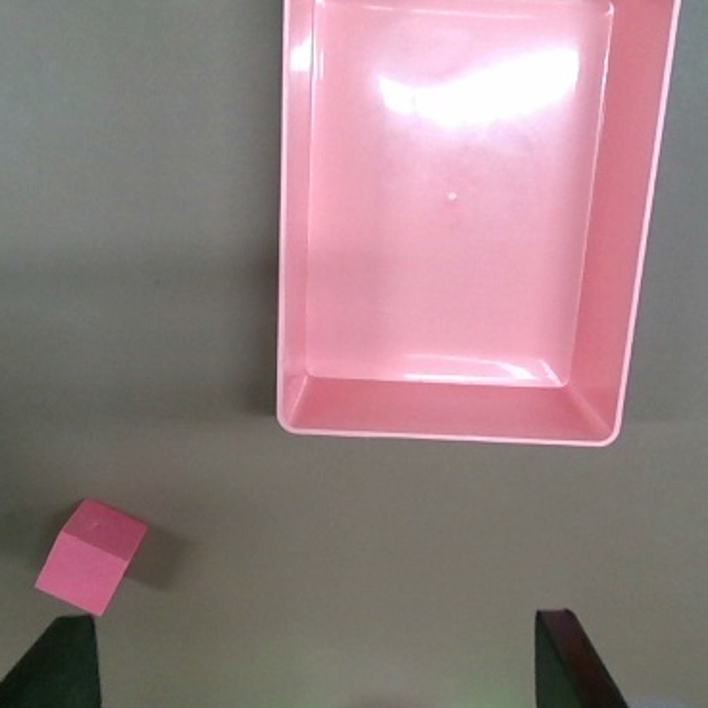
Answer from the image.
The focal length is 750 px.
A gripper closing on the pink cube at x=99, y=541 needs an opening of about 6.0 centimeters.
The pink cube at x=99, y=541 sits 61.4 centimeters from the camera.
